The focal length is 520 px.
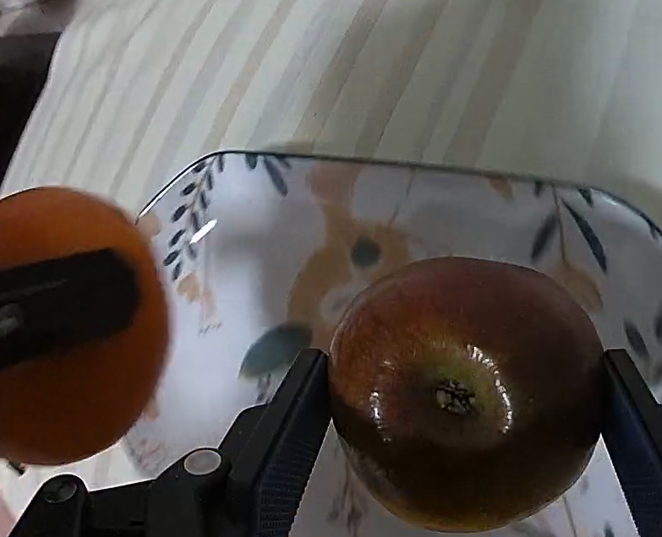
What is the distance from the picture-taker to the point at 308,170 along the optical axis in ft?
0.69

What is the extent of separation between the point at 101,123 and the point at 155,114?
0.07 m

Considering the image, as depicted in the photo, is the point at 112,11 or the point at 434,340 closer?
the point at 434,340

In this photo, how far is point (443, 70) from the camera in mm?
217

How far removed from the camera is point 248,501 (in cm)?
7.3

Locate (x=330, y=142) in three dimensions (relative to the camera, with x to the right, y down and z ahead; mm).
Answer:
(-1, -59, 241)

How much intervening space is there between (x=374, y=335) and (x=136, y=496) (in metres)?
0.05

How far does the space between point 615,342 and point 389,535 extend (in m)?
0.11

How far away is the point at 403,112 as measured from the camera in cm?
22.3

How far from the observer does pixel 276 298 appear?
0.749ft

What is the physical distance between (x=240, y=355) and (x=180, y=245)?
0.07 meters

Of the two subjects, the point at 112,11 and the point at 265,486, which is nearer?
the point at 265,486

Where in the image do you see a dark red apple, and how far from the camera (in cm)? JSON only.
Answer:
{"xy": [466, 395], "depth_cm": 8.8}

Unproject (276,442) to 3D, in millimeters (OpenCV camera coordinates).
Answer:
(-10, 29, 86)

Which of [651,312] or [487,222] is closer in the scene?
[651,312]

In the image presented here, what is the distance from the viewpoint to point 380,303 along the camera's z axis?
103 mm

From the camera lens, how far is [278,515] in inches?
3.16

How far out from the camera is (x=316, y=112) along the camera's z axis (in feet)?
0.82
